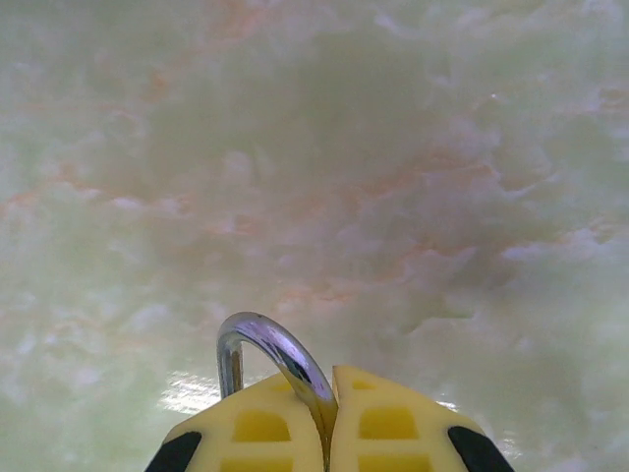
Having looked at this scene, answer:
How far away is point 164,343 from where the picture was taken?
0.595 ft

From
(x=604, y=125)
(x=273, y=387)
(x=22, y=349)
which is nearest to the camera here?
(x=273, y=387)

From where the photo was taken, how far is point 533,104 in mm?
149

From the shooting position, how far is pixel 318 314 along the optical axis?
6.58 inches

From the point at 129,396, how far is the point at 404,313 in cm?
13.9

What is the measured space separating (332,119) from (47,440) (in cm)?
21.5

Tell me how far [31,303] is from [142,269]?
0.067 metres

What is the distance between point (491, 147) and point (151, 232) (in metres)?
0.155

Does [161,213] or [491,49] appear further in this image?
[161,213]

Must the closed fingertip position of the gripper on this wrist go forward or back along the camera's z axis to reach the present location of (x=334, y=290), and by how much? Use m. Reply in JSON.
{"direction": "forward", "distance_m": 0.073}

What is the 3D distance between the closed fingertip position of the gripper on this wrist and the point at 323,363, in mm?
77

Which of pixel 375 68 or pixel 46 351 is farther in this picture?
pixel 46 351

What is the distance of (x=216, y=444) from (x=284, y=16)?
6.61 inches

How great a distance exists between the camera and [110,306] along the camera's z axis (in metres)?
0.187

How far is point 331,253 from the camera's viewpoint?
165 millimetres

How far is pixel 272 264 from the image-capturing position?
0.170 m

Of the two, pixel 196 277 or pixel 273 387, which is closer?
pixel 273 387

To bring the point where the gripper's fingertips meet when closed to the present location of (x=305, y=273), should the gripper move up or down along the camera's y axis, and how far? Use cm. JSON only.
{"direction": "up", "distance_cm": 2.0}

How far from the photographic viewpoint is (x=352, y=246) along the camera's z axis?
0.164 meters

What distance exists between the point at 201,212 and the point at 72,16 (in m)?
0.119

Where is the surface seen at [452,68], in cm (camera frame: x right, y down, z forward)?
(5.5, -6.8, 15.4)

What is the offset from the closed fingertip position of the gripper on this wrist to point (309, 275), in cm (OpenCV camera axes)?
(-0.5, -1.9, 7.5)

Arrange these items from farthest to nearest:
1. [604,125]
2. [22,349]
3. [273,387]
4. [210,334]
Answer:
[22,349] → [210,334] → [604,125] → [273,387]

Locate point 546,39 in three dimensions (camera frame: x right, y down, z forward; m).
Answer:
(0.090, -0.077, 0.148)

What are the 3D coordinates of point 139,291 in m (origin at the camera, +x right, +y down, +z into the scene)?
(-0.086, 0.026, 0.183)

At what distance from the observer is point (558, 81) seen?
147mm

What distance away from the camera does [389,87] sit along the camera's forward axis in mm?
159
